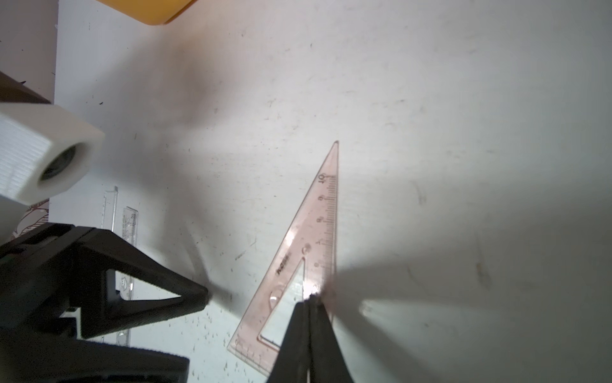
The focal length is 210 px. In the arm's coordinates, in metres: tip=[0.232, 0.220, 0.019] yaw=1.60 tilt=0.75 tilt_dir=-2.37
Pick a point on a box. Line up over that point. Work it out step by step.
Box: pixel (149, 13)
Going straight down, the gripper lands at: (321, 301)
Gap right in the image ≈ -0.144 m
Gap up in the image ≈ 0.187 m
Image right, in the arm's axes = (cos(yaw), sin(yaw)) = (cos(1.60), sin(1.60)) = (-0.029, 1.000)
Image up, in the arm's axes = (-sin(yaw), cos(yaw)) = (-1.000, -0.029)
Move = gap right × image right + gap up × image up = -0.144 × (-0.029, 1.000) + 0.187 × (-1.000, -0.029) = (-0.183, -0.149) m
Goal = tip + move = (0.232, 0.220) + (-0.183, -0.149) = (0.049, 0.071) m
Distance to move = √((-0.183)² + (-0.149)²) = 0.236 m
Lined up before moving (within 0.02 m)? 0.236 ≥ 0.02, so no
